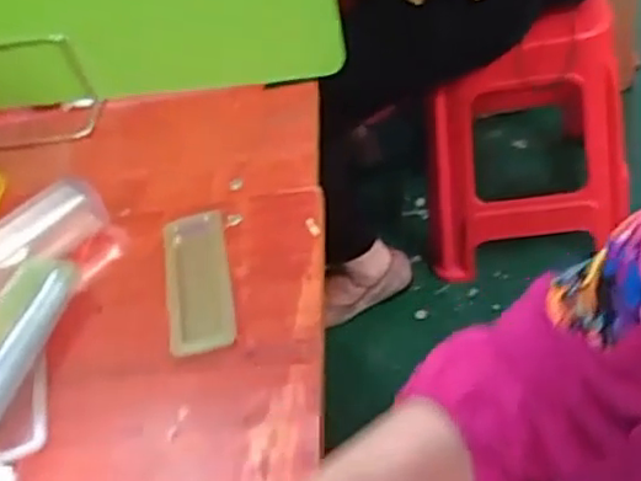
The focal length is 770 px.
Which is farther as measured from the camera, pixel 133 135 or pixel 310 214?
pixel 133 135

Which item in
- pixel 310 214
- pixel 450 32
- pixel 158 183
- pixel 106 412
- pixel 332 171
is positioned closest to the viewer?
pixel 106 412

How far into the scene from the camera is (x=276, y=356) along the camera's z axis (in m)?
0.548

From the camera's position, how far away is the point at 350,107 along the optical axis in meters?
1.089

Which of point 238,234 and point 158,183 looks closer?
point 238,234

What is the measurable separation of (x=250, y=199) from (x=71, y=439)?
0.238 meters

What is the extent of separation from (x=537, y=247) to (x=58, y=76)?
2.932 feet

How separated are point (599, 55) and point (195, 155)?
0.664 metres

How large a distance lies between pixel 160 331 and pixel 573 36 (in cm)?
76.7

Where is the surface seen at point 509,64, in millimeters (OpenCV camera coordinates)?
(274, -254, 1091)

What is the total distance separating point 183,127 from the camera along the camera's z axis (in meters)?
0.757

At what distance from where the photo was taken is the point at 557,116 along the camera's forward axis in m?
1.577

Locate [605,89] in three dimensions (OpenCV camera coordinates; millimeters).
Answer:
(433, -230, 1135)

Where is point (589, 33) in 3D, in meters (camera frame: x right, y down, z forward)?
(0.382, -0.294, 1.062)

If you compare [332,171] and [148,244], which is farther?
[332,171]

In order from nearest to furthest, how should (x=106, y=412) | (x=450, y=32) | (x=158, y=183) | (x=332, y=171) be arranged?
(x=106, y=412) < (x=158, y=183) < (x=450, y=32) < (x=332, y=171)

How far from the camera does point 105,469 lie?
1.665 feet

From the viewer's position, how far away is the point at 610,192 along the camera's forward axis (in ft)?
4.089

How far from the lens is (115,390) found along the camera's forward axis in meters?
0.550

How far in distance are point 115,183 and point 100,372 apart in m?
0.204

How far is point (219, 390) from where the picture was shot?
52.8 centimetres

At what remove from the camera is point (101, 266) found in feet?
2.094

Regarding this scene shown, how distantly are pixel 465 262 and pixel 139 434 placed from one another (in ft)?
3.090
